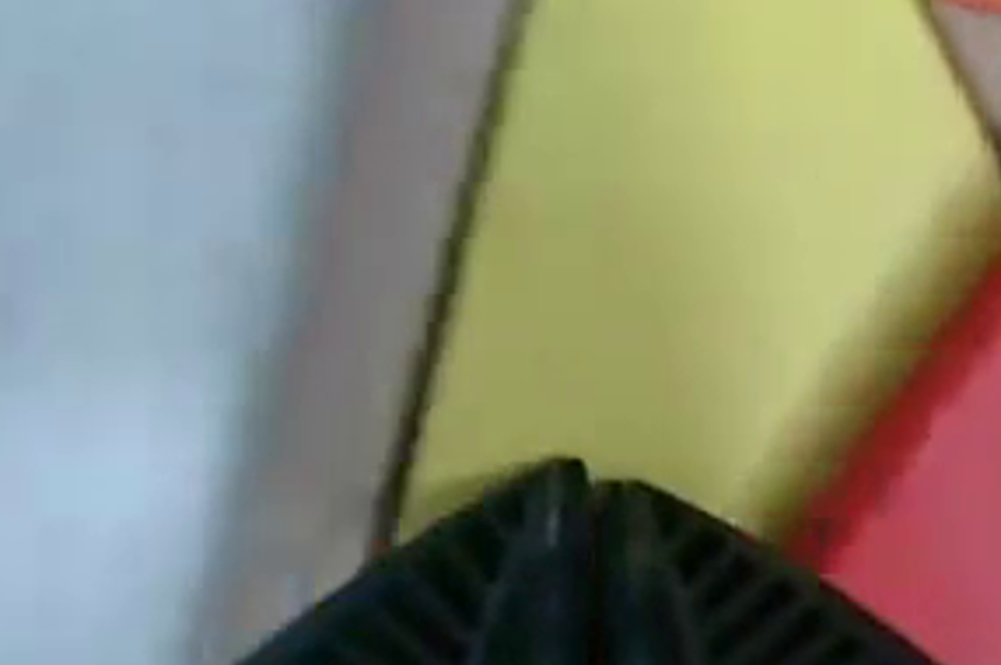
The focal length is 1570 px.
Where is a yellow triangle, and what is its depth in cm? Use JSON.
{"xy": [740, 197], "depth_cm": 11.6}
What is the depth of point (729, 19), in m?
0.11
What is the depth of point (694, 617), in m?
0.11
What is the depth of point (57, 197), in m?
0.12
